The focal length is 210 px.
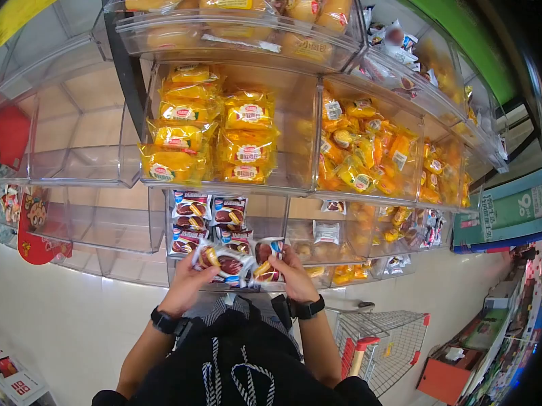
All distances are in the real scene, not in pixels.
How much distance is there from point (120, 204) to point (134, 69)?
53.4 centimetres

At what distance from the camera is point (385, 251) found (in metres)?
0.839

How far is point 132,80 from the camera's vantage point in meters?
0.223

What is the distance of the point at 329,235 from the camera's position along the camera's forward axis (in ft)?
2.249

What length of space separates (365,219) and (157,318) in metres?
0.730

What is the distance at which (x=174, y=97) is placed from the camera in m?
0.292

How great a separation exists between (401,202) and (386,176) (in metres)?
0.077

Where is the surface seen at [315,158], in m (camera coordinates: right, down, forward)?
(0.078, -0.079, 0.358)

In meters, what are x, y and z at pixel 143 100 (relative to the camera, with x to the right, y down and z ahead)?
(-0.206, -0.173, 0.266)

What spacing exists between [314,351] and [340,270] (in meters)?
0.595

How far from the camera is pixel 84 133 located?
389 mm

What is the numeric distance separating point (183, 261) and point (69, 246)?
0.811m

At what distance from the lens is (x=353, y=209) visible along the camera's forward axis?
29.22 inches

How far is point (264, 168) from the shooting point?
0.388 meters

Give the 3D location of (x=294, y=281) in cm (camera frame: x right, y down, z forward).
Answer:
(4.6, 14.7, 36.9)

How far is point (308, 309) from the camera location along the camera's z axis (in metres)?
0.348

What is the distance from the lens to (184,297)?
0.984 ft
